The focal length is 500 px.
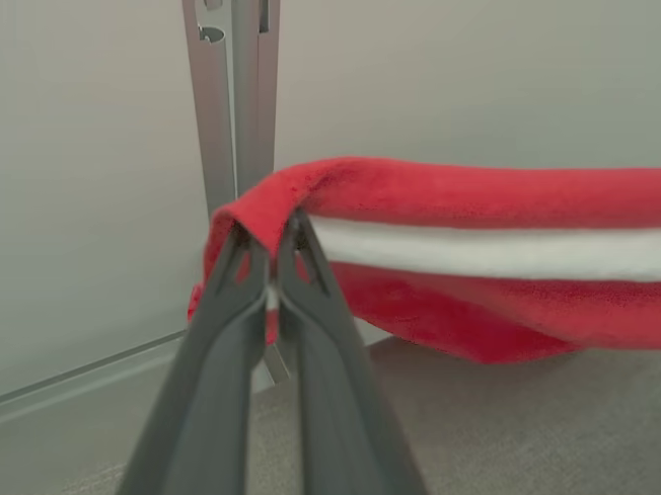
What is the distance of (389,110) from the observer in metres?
0.483

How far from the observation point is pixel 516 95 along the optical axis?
1.786 feet

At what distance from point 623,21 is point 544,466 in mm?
462

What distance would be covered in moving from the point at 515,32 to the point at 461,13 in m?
0.072

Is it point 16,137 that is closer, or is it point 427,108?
point 16,137

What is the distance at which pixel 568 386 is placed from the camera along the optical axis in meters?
0.349

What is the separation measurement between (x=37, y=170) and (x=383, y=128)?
12.61 inches

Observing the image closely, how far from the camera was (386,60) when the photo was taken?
1.438 feet

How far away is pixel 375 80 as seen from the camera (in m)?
0.449

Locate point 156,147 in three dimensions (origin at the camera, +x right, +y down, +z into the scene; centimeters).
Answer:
(-14.4, -8.3, 39.0)

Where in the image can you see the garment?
(572,196)

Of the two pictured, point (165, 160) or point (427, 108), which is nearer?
point (165, 160)

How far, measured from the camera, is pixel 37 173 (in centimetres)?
35.6

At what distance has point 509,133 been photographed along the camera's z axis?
58.6 cm

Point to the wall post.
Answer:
(227, 49)

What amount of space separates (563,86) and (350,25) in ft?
0.955

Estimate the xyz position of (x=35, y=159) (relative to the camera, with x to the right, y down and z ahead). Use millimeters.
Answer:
(-226, -67, 347)

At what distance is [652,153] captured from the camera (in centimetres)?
75.3

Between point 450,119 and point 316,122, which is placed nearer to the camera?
point 316,122
